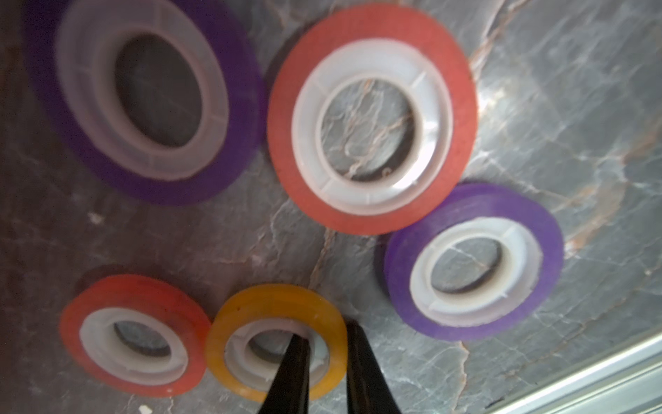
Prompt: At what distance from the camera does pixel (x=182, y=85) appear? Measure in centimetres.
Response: 6.2 centimeters

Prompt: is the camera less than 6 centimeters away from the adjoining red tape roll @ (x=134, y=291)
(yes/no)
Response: no

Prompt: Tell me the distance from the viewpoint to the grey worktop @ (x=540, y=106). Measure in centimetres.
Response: 6.4 centimeters

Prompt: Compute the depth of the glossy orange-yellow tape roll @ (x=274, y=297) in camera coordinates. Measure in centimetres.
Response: 8.0 centimeters

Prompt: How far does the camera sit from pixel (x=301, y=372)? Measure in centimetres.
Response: 7.0 centimeters

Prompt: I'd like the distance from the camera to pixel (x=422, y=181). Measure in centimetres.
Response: 6.5 centimeters

